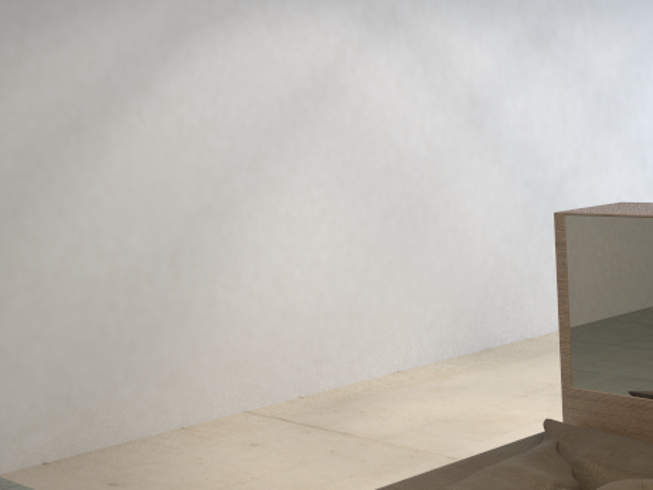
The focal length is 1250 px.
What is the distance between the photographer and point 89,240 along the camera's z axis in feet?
15.2

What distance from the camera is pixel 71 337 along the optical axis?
4.59 meters

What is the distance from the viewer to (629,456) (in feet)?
6.55

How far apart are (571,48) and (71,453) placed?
11.7ft

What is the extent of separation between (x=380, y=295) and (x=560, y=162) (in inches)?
59.4

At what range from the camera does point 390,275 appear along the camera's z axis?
577cm

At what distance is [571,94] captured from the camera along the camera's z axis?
6.71 metres

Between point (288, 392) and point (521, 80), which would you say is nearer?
point (288, 392)

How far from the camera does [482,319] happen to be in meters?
6.25

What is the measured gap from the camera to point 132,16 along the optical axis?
15.4 feet

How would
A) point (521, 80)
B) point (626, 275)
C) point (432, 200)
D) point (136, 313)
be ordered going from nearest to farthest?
point (626, 275) < point (136, 313) < point (432, 200) < point (521, 80)

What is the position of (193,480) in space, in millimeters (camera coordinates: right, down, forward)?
(-448, 788, 4248)

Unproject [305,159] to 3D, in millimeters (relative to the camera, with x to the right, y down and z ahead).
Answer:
(-92, -369, 5370)

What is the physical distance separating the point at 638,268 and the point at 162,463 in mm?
2627

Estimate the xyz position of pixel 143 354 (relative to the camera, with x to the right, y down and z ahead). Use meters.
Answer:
(-0.70, 0.42, 4.82)

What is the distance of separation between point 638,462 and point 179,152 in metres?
3.18

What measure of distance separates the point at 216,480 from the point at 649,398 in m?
2.28

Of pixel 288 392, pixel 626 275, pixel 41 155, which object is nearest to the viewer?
pixel 626 275

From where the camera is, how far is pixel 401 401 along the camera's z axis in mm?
5257

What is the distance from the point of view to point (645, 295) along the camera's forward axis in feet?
7.24

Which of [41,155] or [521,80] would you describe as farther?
[521,80]

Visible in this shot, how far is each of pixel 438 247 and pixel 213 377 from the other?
1.45 m

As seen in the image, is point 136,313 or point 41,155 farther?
point 136,313
